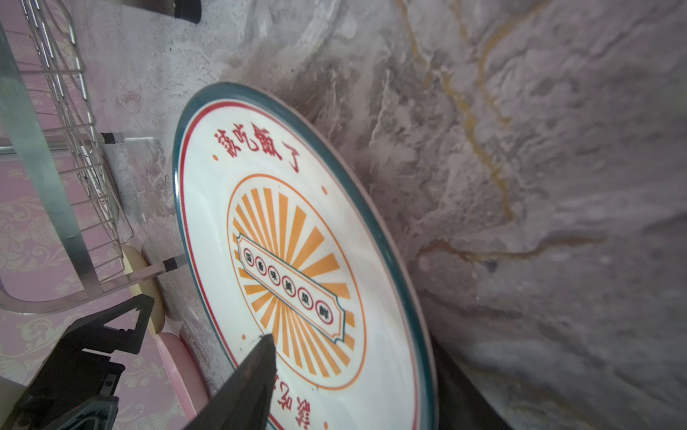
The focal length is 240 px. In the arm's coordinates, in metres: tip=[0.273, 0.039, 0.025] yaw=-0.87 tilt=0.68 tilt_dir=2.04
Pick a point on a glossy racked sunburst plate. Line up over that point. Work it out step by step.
Glossy racked sunburst plate: at (299, 272)
Going straight down, the gripper lands at: (364, 328)
Gap right in the image ≈ -0.045 m
Gap up in the image ≈ 0.008 m
Image right, in the arm's axes = (cos(yaw), sin(yaw)) = (cos(-0.87), sin(-0.87)) = (0.645, -0.764)
Image up, in the arm's axes = (-sin(yaw), cos(yaw)) = (0.764, 0.645)
Move = gap right × image right + gap up × image up = -0.045 × (0.645, -0.764) + 0.008 × (0.764, 0.645) = (-0.023, 0.040) m
Target = tip + move = (0.273, 0.039) + (-0.023, 0.040) = (0.250, 0.079) m
Length of the move = √((-0.023)² + 0.040²) = 0.046 m
Lined up already (within 0.02 m)? 0.046 ≥ 0.02, so no
